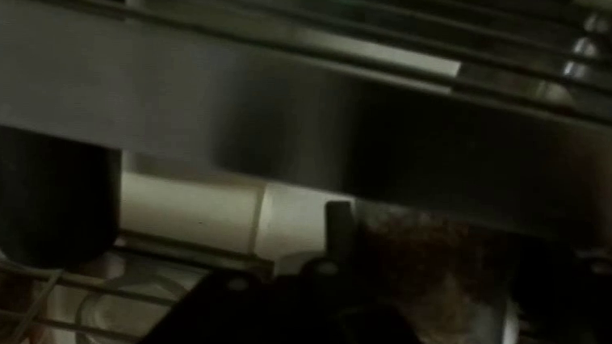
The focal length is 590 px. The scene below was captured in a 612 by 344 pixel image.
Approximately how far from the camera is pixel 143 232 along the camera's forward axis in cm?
23.5

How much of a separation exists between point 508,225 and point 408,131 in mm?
28

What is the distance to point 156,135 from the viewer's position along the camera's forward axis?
10.6 cm

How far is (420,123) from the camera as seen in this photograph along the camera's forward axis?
0.101m

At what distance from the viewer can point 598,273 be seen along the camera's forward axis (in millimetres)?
122

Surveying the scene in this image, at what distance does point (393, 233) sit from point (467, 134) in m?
0.049

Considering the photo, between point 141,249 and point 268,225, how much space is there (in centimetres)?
5.1

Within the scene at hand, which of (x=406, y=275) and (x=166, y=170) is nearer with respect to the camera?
(x=406, y=275)

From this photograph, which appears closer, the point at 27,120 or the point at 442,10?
the point at 27,120

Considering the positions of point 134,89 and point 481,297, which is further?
point 481,297

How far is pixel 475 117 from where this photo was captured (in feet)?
0.327

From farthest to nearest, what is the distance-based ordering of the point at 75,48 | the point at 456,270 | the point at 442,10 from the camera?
the point at 442,10, the point at 456,270, the point at 75,48

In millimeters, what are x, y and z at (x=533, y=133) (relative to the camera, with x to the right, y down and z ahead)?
(39, -7, 100)

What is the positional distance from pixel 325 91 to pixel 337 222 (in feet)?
0.184

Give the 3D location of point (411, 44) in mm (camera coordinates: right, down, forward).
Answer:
(25, -30, 139)

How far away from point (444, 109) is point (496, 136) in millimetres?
11

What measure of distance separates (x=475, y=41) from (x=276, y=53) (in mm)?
77

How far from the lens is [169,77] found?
3.95 inches

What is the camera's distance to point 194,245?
0.235 m

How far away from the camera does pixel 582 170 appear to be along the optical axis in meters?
0.103

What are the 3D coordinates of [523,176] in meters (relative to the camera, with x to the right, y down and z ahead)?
(0.039, 0.001, 0.105)

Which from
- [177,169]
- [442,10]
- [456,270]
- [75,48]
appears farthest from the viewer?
[177,169]

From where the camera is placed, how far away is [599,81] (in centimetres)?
14.3
